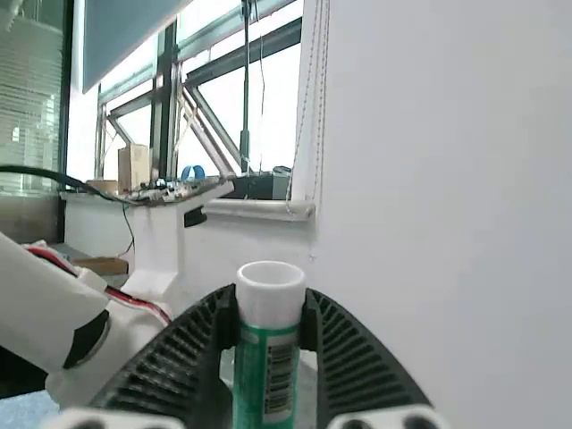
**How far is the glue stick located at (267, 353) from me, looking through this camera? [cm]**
11.8 centimeters

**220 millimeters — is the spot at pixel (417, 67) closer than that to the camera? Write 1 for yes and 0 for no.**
0

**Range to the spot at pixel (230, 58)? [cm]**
123.4 centimeters

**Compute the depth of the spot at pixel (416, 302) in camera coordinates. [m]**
0.571 meters

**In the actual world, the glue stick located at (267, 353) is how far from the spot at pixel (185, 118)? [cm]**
142.6 centimeters

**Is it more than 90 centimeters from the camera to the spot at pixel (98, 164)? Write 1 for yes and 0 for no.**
1

